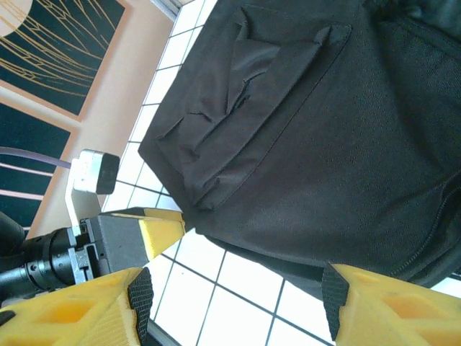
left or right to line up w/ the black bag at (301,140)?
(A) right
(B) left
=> A
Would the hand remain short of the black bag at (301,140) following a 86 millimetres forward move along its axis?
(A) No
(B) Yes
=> B
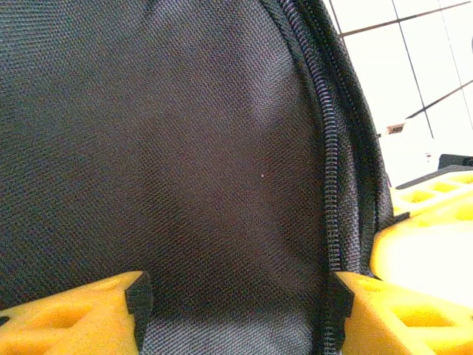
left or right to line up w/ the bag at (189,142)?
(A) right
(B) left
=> B
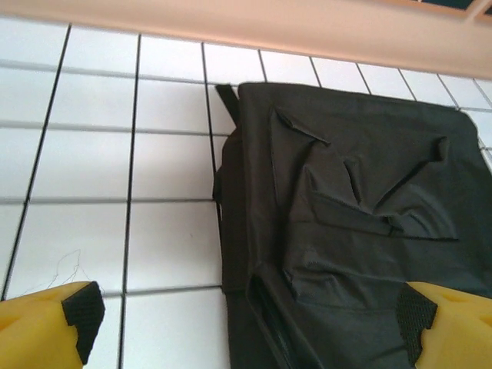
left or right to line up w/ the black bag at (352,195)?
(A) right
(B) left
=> A
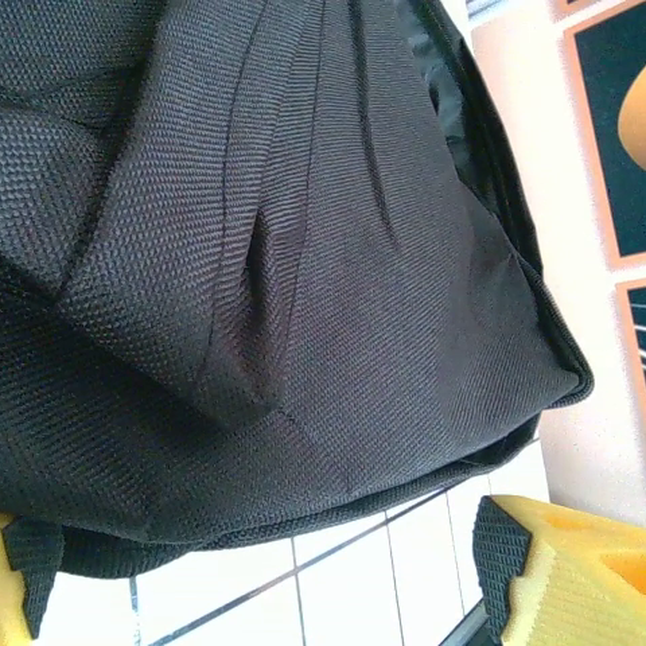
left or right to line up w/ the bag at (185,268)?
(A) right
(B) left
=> B
